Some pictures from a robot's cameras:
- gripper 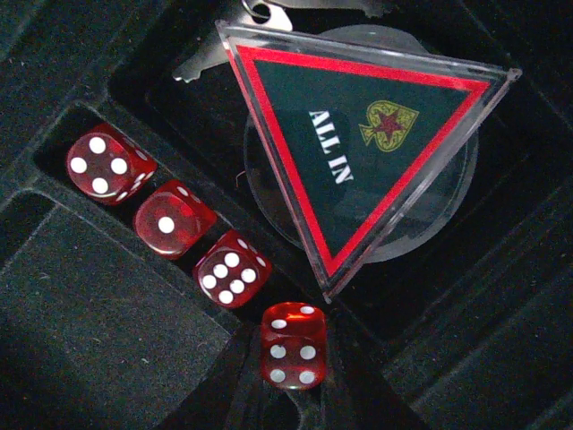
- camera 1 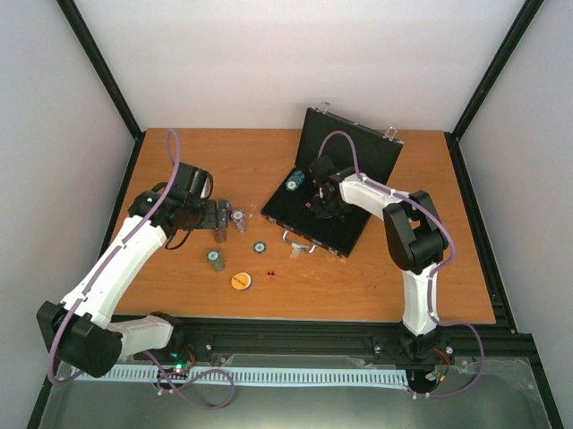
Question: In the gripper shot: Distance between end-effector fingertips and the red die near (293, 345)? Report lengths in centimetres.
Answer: 1.9

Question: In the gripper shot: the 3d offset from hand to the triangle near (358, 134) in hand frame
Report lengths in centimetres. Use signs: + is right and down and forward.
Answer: +1.6, -5.2, +1.5

